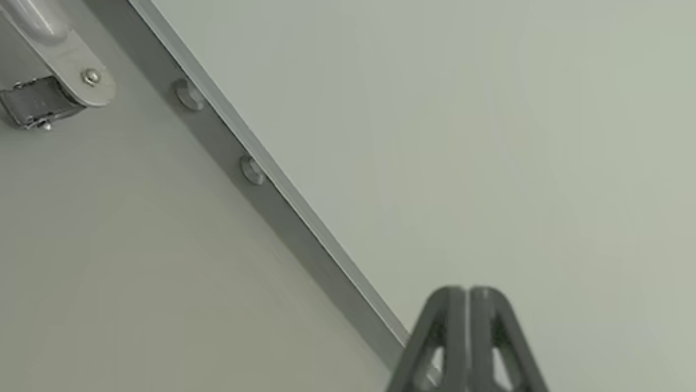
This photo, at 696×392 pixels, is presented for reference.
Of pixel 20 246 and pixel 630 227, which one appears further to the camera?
pixel 630 227

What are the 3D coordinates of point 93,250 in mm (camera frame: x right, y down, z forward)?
(-218, 49, 604)

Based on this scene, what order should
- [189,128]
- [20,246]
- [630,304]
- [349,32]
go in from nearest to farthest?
[20,246]
[349,32]
[630,304]
[189,128]

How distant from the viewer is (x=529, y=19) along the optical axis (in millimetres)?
561

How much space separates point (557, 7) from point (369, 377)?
1.682 ft

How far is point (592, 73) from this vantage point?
1.859ft

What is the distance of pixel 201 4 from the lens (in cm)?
64.9

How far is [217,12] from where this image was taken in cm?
64.8

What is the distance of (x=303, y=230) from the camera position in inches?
33.50

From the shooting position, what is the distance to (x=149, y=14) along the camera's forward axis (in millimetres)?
672

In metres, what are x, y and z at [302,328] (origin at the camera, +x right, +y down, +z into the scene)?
(-0.051, 0.156, 0.777)

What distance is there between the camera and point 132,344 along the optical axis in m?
0.597

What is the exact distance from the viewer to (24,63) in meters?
0.609

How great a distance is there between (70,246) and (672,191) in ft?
1.813

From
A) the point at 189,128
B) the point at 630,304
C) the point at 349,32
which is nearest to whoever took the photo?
the point at 349,32

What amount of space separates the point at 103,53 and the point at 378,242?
33.7cm

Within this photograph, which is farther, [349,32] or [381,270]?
[381,270]

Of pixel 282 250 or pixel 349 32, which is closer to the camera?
pixel 349 32

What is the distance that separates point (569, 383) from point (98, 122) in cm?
60.6

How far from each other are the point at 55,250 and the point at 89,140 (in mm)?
120

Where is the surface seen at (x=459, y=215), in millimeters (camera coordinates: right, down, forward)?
(121, 20, 691)

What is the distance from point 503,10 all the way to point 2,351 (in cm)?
47.9

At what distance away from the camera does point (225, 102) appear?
2.297ft
